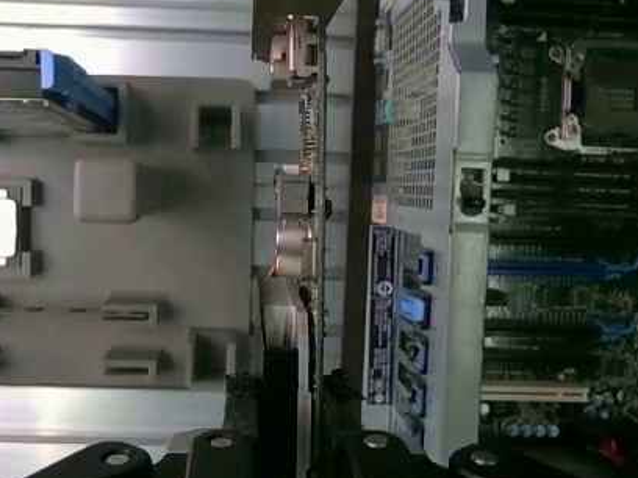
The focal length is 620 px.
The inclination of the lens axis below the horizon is 84°.
